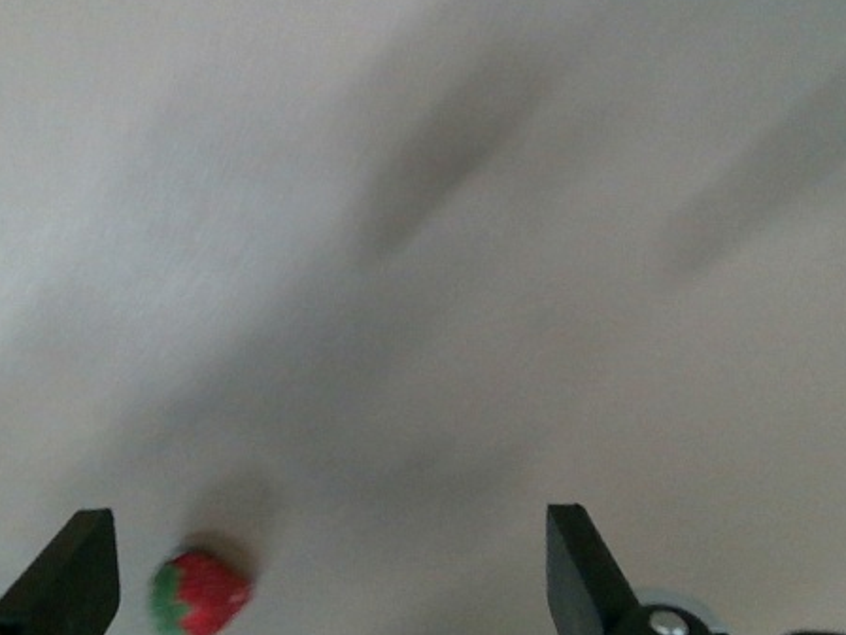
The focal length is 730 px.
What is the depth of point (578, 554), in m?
0.12
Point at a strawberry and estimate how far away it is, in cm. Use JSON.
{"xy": [197, 596], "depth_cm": 25.9}
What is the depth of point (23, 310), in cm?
24.2
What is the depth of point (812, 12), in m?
0.18
